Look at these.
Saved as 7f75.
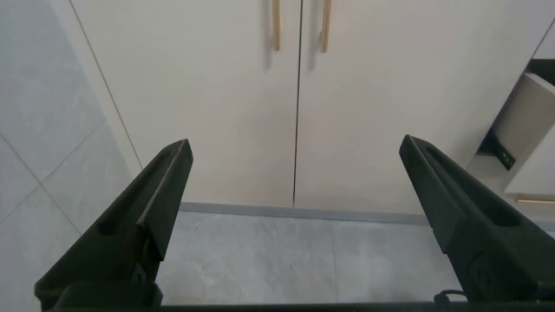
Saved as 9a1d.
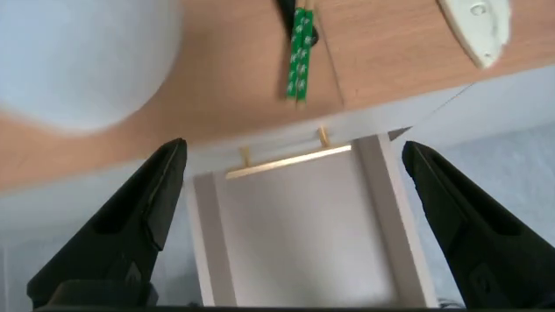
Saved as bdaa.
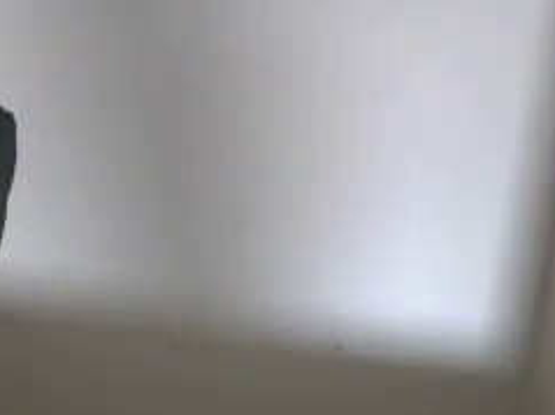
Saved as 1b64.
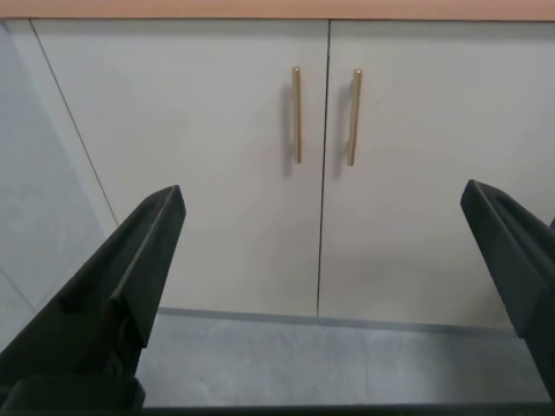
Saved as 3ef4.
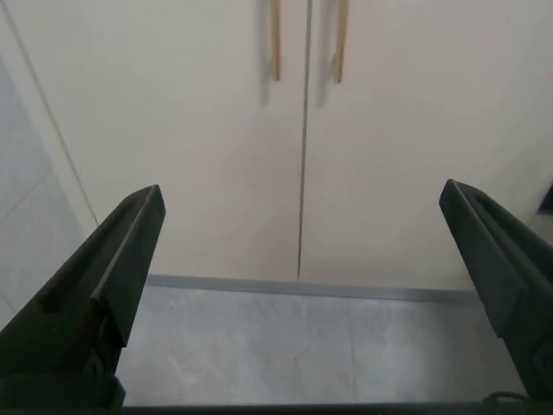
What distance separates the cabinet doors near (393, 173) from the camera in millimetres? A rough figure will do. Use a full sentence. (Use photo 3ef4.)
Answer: The camera is separated from the cabinet doors near (393, 173) by 607 mm.
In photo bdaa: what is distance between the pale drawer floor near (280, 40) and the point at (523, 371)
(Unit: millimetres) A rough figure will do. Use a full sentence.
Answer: A straight line from the pale drawer floor near (280, 40) to the point at (523, 371) would be 220 mm long.
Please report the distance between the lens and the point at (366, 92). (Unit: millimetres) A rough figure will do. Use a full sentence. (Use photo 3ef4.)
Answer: The camera sees the point at (366, 92) at a depth of 525 mm.
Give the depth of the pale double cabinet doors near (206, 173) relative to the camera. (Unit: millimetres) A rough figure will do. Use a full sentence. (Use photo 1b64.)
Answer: The z-distance from the camera to the pale double cabinet doors near (206, 173) is 641 mm.
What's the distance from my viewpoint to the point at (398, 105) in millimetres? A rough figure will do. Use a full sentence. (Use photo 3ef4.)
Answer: From the lens, the point at (398, 105) is about 532 mm away.
